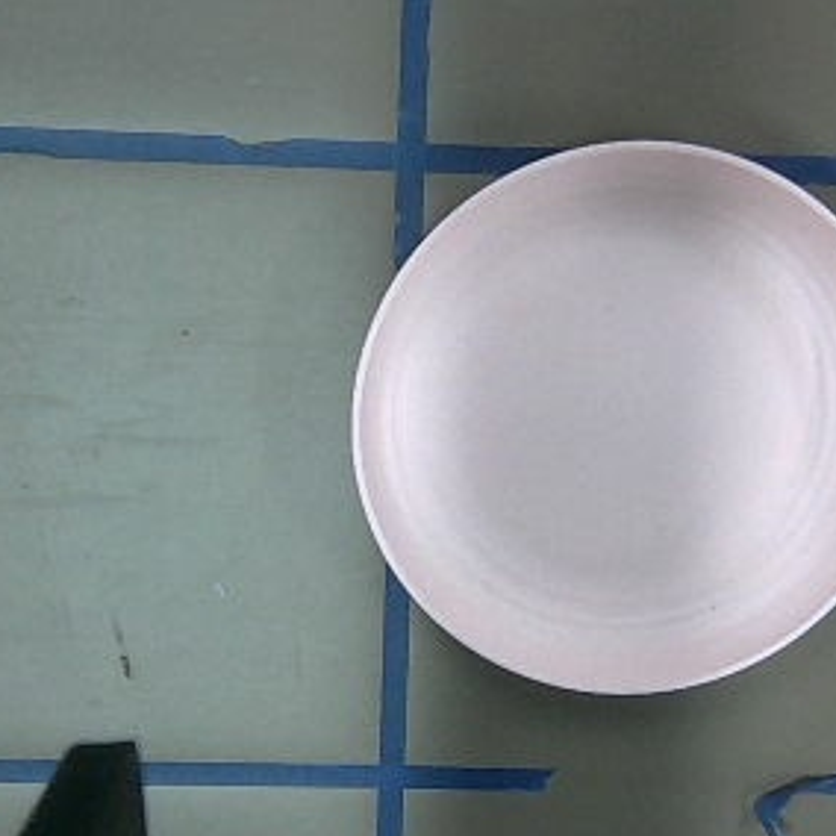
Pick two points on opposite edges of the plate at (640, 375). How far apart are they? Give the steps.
True size ≈ 19.3 cm
Edges: (635, 142), (635, 693)
Apparent size = 693 - 142 = 551 px
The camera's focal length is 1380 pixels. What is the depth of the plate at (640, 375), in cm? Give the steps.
Distance = focal length · true size / apparent size = 1380 · 19.3 / 551 = 48.3 cm
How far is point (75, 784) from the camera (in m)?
0.131
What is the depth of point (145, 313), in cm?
48.1
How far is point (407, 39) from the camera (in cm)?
46.1
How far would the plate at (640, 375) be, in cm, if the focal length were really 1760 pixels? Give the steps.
Distance = focal length · true size / apparent size = 1760 · 19.3 / 551 = 61.6 cm
